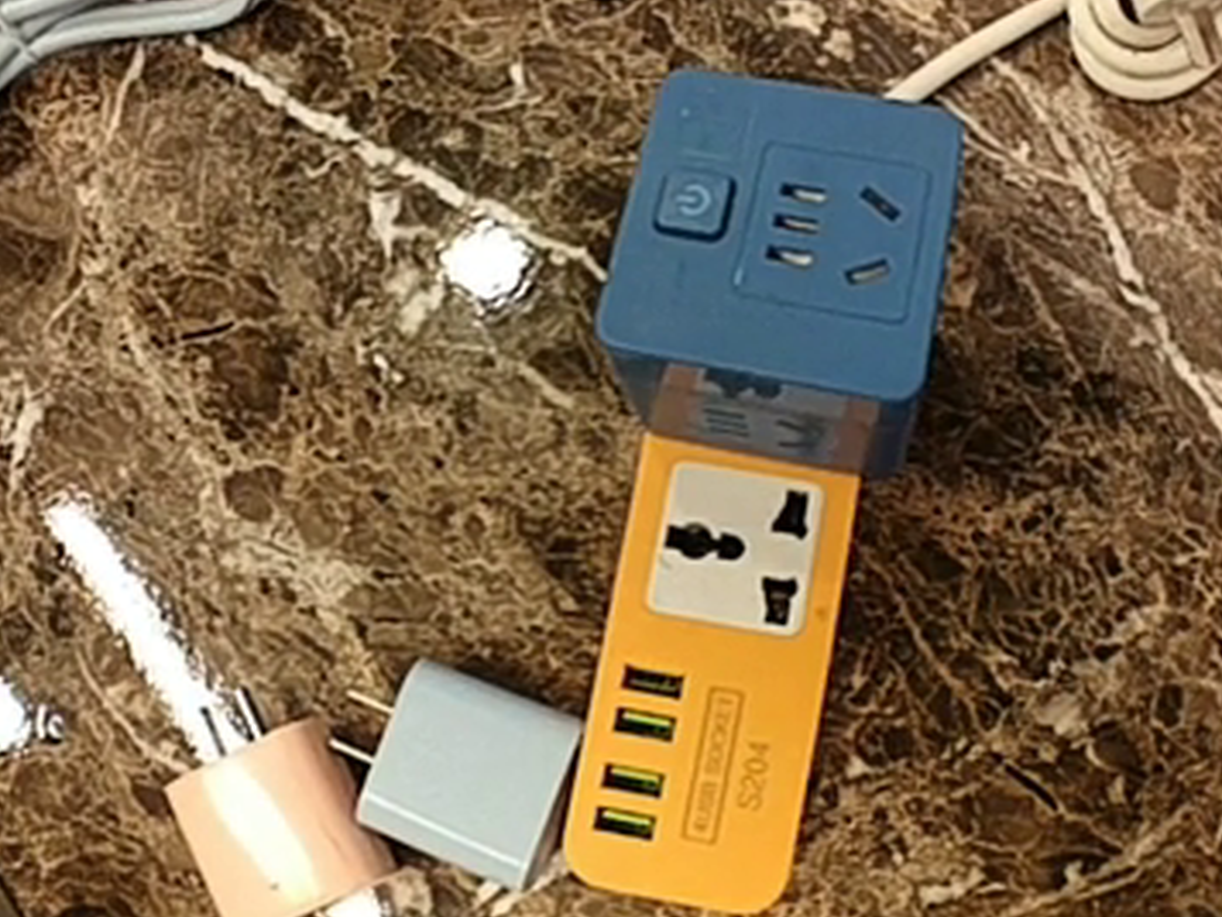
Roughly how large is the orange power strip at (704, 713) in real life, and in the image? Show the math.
Real size ≈ 9.7 cm
Edges: (668, 901), (754, 463)
Apparent size = √((754 - 668)² + (901 - 463)²) = 446 px
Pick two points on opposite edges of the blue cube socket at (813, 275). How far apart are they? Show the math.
Real size ≈ 5.8 cm
Edges: (619, 239), (940, 299)
Apparent size = √((940 - 619)² + (299 - 239)²) = 327 px
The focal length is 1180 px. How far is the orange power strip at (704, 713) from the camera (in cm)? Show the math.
Distance = focal length · real size / apparent size = 1180 · 9.7 / 446 = 25.7 cm
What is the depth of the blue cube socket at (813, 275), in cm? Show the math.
Distance = focal length · real size / apparent size = 1180 · 5.8 / 327 = 20.9 cm
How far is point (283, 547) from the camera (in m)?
0.294
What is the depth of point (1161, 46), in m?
0.300
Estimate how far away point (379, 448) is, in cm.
29.9
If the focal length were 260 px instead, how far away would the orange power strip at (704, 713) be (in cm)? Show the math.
Distance = focal length · real size / apparent size = 260 · 9.7 / 446 = 5.7 cm
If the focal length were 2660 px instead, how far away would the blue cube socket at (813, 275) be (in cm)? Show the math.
Distance = focal length · real size / apparent size = 2660 · 5.8 / 327 = 47.2 cm
